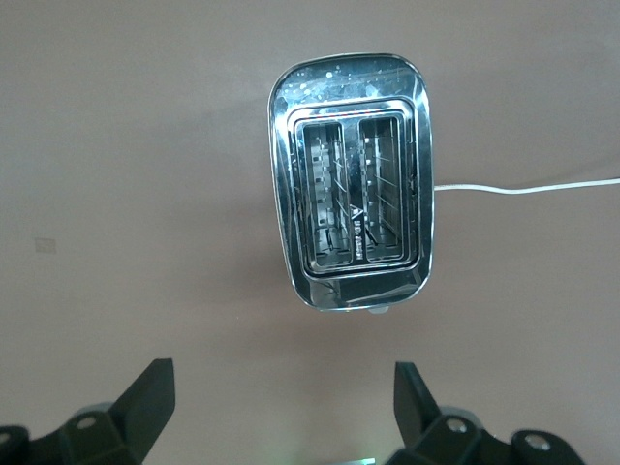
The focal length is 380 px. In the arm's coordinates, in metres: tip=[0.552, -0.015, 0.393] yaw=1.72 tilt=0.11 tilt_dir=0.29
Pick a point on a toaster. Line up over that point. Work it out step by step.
Toaster: at (349, 87)
Where the gripper would land: (295, 245)
Error right in the image ≈ 0.050 m
Error up in the image ≈ 0.147 m
Image right, in the arm's axes = (cos(yaw), sin(yaw)) = (cos(1.72), sin(1.72)) = (-0.149, 0.989)
Image up, in the arm's axes = (-sin(yaw), cos(yaw)) = (-0.989, -0.149)
Move = error right * image right + error up * image up = 0.050 * (-0.149, 0.989) + 0.147 * (-0.989, -0.149) = (-0.153, 0.028) m
Target = tip + move = (0.552, -0.015) + (-0.153, 0.028) = (0.399, 0.013) m
Length of the move = sqrt((-0.153)^2 + 0.028^2) = 0.156 m
Lined up before moving (within 0.02 m)? 0.156 >= 0.02, so no
